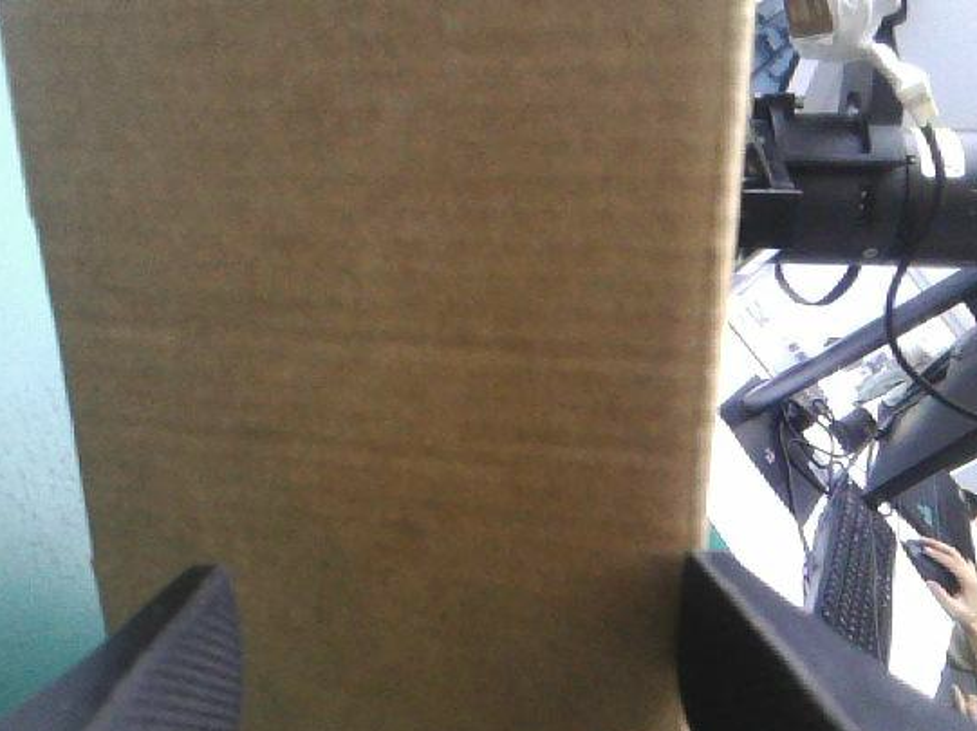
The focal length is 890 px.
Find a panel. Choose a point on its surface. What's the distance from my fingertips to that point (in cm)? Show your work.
Where the fingertips would meet: pixel (461, 623), depth ≈ 12.0 cm
Panel: pixel (387, 361), depth ≈ 11.5 cm
Forward = object depth − fingertip depth = 11.5 − 12.0 = -0.5 cm
Right of the fingertips ≈ -1.0 cm
Down from the fingertips ≈ -3.5 cm
Total distance = √(forward² + right² + down²) = √((-0.5)² + (-1.0)² + (-3.5)²) = 3.7 cm
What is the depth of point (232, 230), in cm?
11.4
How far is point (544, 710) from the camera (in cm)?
12.6
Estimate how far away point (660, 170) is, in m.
0.100
